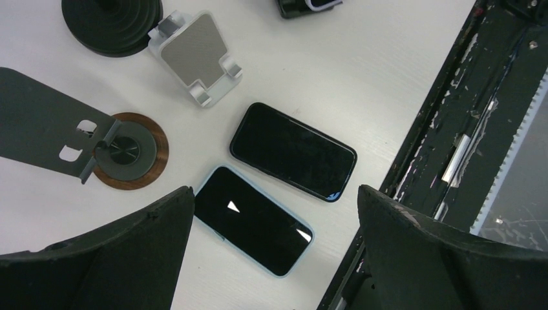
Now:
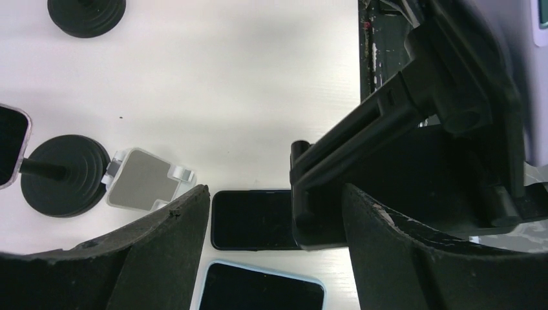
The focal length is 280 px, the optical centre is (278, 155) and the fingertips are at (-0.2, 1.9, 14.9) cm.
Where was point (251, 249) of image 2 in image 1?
[263, 170]
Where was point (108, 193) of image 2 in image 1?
[160, 49]
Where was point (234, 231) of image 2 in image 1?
[256, 146]
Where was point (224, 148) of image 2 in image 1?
[281, 63]
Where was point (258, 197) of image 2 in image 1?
[293, 127]
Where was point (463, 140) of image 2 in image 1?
out of view
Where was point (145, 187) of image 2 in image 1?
[195, 60]
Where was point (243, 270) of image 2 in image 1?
[248, 186]
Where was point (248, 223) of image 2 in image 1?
[272, 146]
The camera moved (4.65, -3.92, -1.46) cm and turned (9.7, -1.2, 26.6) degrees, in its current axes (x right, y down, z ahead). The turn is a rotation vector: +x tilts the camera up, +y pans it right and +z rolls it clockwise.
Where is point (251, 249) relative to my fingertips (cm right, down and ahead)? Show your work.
Same point in image 1: (263, 170)
Lens distortion: small
Without the rotation = (263, 170) rotated by (-9.7, 1.2, -26.6) degrees = (288, 221)
Disparity in x = 288 - 251 = 37 px
Pixels from centre = 288 - 278 = 10 px
Depth = (focal length * move right - pixels from centre * move ahead) / disparity = (280 * 4.65 - 10 * (-1.46)) / 37 = (1302 - (-14.6)) / 37 = 1316.6 / 37 = 35.6 cm
Right of the camera = (x - centre x) * depth / focal length = (251 - 278) * 35.6 / 280 = -3.4 cm
Down from the camera = (y - centre y) * depth / focal length = (249 - 155) * 35.6 / 280 = 12.0 cm
From the fingertips = (right, down, depth) - fingertips = (-3.4, 12.0, 35.6) - (-0.2, 1.9, 14.9) = (-3.2, 10.1, 20.7) cm
Between the fingers? no
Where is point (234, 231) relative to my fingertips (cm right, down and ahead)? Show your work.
Same point in image 1: (256, 146)
Lens distortion: small
Without the rotation = (256, 146) rotated by (-9.7, 1.2, -26.6) degrees = (271, 202)
Disparity in x = 271 - 234 = 37 px
Pixels from centre = 271 - 278 = -7 px
Depth = (focal length * move right - pixels from centre * move ahead) / disparity = (280 * 4.65 - (-7) * (-1.46)) / 37 = (1302 - 10.22) / 37 = 1291.78 / 37 = 34.9 cm
Right of the camera = (x - centre x) * depth / focal length = (234 - 278) * 34.9 / 280 = -5.5 cm
Down from the camera = (y - centre y) * depth / focal length = (231 - 155) * 34.9 / 280 = 9.5 cm
From the fingertips = (right, down, depth) - fingertips = (-5.5, 9.5, 34.9) - (-0.2, 1.9, 14.9) = (-5.3, 7.6, 20.0) cm
Between the fingers? no
